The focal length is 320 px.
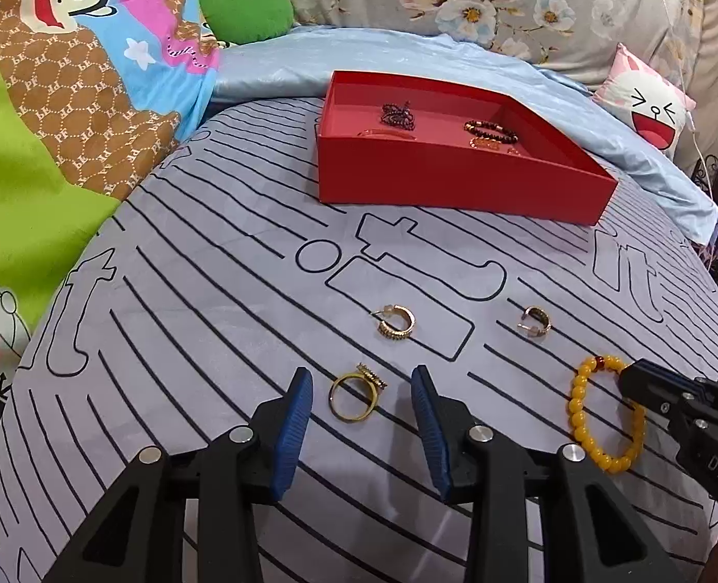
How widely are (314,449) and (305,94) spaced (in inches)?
16.39

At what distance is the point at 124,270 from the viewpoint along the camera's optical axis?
0.157m

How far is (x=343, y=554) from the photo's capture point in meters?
0.084

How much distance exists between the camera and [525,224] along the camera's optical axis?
0.698ft

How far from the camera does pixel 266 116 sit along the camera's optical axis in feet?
1.066

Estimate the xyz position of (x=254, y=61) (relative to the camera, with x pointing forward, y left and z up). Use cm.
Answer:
(40.3, 17.3, 38.0)

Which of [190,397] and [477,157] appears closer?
[190,397]

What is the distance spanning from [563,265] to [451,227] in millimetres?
86

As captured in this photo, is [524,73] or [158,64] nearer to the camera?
[158,64]

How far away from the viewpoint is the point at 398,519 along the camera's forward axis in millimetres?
94

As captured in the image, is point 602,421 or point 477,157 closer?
point 602,421

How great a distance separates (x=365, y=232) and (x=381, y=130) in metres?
0.167

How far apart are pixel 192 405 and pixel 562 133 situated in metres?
0.376

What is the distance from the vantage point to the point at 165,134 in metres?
0.273

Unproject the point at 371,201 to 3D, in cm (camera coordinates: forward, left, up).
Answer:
(20.8, -0.8, 6.0)

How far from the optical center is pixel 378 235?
190 millimetres

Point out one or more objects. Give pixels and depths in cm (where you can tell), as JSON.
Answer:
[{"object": "gold ring", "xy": [355, 397]}, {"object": "pale blue blanket", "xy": [412, 54], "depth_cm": 54.3}, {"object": "yellow bead bracelet", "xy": [603, 415]}, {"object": "red tray", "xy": [463, 183], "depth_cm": 19.6}, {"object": "pink face pillow", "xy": [649, 106]}, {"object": "colourful cartoon quilt", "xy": [51, 136]}]

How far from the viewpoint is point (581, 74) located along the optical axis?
0.781 m
